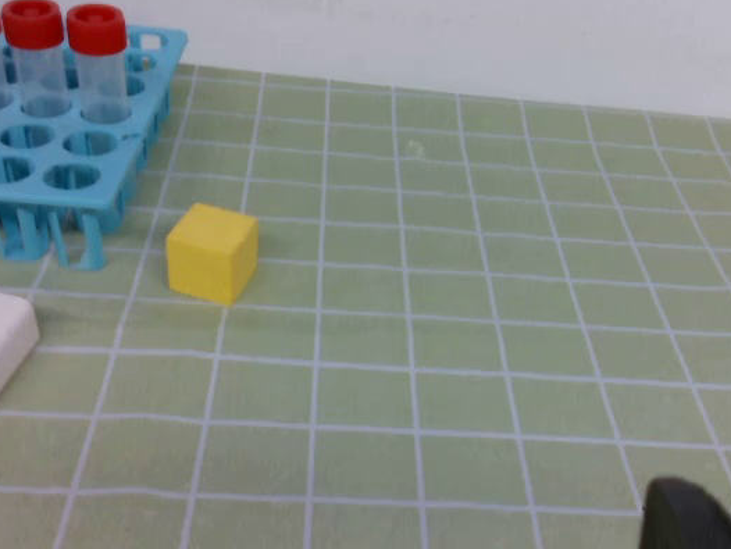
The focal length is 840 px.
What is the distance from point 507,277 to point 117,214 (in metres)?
0.237

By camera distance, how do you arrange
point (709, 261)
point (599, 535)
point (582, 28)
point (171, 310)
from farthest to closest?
point (582, 28)
point (709, 261)
point (171, 310)
point (599, 535)

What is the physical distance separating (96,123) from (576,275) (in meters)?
0.301

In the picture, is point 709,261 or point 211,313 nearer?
point 211,313

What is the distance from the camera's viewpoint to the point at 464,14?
2.141 feet

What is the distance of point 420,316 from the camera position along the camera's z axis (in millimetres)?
476

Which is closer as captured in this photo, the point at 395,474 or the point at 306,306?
the point at 395,474

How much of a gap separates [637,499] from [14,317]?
0.303 metres

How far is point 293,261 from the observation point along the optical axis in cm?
50.3

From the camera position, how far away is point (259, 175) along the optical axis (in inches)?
22.48

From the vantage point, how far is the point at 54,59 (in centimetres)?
47.5

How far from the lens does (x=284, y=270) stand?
1.623 feet

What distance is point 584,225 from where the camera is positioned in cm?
56.6

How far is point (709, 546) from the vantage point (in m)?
0.091

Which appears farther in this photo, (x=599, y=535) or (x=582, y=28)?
(x=582, y=28)

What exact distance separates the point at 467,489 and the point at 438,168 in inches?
11.05

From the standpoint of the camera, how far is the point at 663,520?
0.101 meters

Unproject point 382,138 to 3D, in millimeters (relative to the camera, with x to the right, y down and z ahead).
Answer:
(13, -101, 628)

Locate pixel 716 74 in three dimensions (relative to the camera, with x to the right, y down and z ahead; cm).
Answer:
(28.2, -16.1, 68.2)

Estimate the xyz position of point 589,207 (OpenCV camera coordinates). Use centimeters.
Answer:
(15.6, -4.6, 58.4)

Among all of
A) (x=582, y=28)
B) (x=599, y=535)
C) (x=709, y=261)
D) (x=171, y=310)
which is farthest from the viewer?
(x=582, y=28)

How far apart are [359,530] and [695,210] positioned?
368 mm

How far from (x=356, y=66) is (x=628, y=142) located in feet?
0.734
